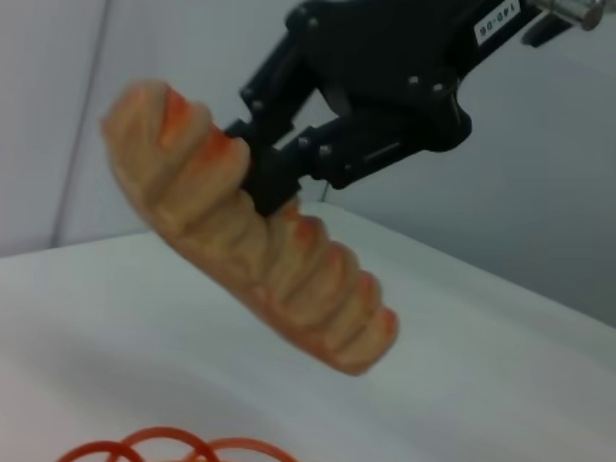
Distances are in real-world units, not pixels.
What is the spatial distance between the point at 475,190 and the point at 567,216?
0.094 m

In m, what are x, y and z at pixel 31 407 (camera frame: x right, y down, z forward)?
(-0.132, 0.084, 0.410)

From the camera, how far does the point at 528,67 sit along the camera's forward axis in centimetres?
86.9

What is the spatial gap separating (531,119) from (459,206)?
0.115 meters

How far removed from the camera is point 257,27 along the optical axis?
2.310ft

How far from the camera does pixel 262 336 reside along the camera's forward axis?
569mm

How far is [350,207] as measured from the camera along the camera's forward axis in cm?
96.6

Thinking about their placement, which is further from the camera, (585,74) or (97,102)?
(585,74)

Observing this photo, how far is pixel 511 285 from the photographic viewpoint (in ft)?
2.847

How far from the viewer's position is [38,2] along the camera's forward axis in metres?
0.494

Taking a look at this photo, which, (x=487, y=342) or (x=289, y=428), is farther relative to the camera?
(x=487, y=342)

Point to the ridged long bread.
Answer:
(247,226)

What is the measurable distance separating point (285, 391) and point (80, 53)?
248 millimetres

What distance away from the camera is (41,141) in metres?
0.544

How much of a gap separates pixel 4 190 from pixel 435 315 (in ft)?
1.177

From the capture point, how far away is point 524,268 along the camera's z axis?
2.978 ft

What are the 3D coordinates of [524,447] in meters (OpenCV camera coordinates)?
(0.132, 0.132, 0.540)

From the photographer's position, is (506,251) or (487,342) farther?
(506,251)
